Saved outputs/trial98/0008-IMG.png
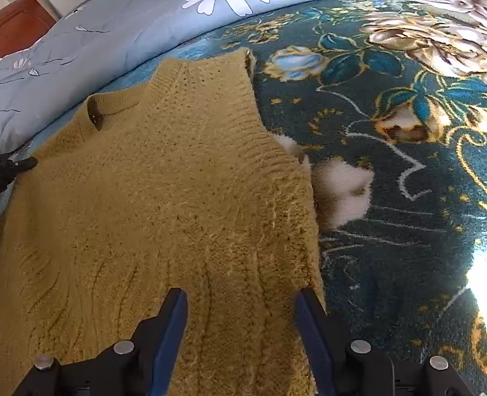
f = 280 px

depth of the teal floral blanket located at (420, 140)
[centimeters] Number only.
14.9

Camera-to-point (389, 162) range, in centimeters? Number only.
15.0

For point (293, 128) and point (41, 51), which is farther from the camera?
point (41, 51)

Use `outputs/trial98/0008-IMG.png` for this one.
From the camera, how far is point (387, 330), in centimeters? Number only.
10.0

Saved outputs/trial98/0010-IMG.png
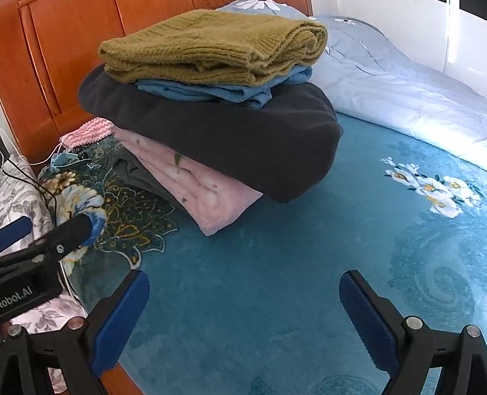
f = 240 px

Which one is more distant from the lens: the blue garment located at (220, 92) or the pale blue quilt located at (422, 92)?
pale blue quilt

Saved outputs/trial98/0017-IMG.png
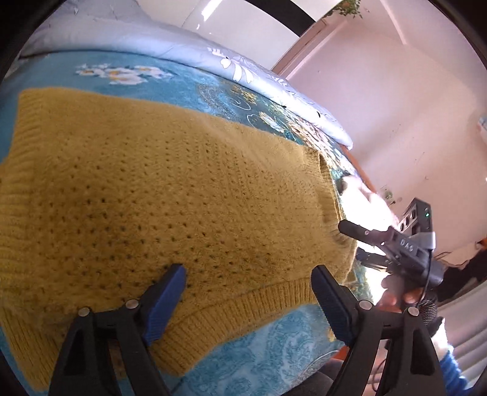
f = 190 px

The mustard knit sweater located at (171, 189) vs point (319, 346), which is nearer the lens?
mustard knit sweater located at (171, 189)

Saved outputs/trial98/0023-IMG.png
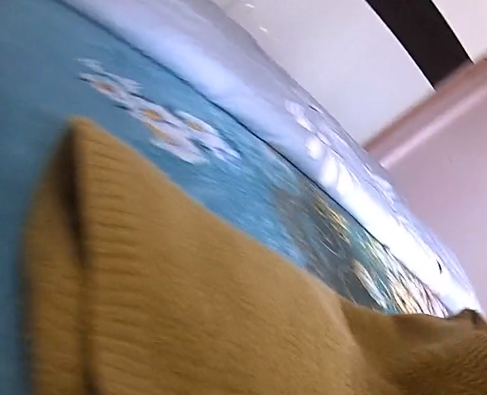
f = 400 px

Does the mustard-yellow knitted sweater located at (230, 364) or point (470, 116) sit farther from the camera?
point (470, 116)

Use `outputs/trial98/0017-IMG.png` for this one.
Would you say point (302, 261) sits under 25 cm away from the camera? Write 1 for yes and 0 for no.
1

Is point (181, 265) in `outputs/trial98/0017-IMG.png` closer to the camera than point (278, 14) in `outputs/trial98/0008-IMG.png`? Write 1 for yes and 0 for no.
1

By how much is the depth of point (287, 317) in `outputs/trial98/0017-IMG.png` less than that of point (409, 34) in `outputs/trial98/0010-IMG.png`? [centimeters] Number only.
88.3

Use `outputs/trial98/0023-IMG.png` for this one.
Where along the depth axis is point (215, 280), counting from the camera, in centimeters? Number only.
22.1

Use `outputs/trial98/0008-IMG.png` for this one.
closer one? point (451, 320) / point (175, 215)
point (451, 320)

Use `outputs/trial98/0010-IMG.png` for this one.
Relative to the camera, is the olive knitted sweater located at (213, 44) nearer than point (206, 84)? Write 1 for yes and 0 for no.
1

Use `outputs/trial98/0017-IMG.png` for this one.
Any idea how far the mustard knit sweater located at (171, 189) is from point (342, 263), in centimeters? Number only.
19.6

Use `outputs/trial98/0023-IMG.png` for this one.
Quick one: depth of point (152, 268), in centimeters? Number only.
18.7

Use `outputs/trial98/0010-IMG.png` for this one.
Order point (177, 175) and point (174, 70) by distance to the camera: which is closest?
point (174, 70)

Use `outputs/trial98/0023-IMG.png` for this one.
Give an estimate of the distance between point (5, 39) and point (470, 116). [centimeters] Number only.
365.6

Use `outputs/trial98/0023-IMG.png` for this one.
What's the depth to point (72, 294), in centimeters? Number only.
15.7

